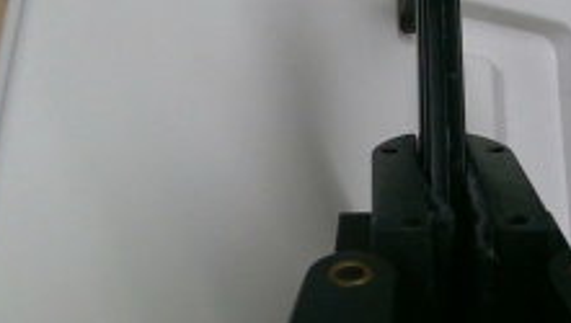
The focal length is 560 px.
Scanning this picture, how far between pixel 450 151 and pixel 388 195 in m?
0.016

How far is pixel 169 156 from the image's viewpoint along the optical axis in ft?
0.540

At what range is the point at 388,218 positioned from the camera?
7.8cm

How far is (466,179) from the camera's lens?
3.61 inches

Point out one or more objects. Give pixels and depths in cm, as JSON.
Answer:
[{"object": "handle", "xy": [437, 27], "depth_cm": 10.2}, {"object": "lid", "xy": [215, 130], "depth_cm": 17.2}]

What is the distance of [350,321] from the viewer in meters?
0.062

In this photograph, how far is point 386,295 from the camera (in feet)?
0.213

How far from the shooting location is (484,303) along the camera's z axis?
0.074m

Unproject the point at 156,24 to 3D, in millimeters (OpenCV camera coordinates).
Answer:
(-37, -41, 174)

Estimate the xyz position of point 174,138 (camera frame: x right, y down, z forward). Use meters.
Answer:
(-0.030, -0.007, 0.168)

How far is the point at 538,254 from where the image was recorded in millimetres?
71

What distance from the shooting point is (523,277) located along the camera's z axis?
0.237ft
